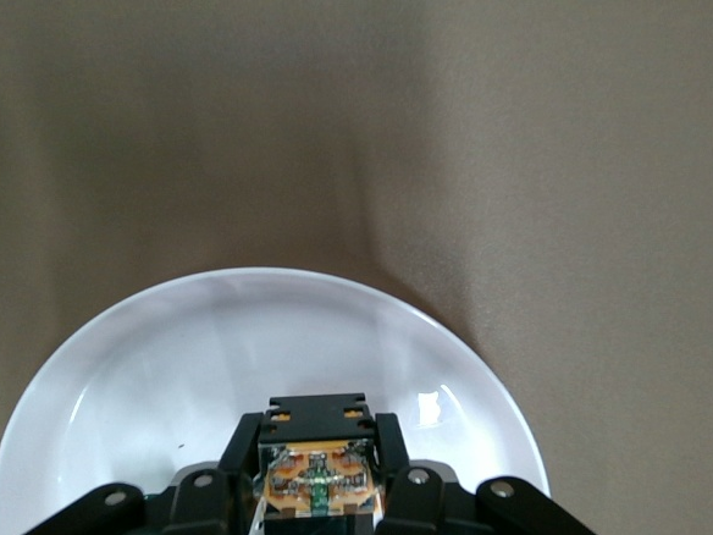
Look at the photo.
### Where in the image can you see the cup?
Not in this picture

